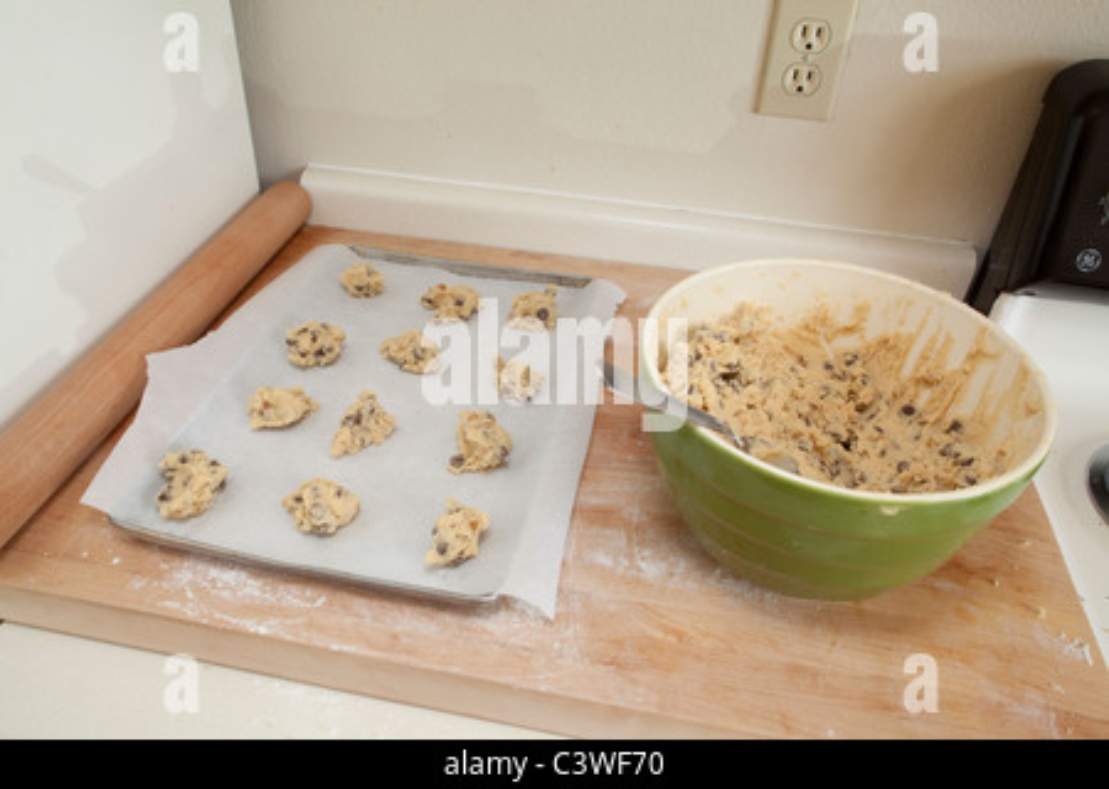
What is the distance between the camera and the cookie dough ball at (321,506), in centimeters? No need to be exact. 73 cm
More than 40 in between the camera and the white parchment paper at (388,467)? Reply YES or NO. NO
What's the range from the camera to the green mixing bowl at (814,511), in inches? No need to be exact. 24 in
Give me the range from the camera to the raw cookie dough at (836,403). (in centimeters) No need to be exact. 76 cm
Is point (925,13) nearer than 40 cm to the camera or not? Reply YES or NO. NO
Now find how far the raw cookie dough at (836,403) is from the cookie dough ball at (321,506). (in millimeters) 374 mm
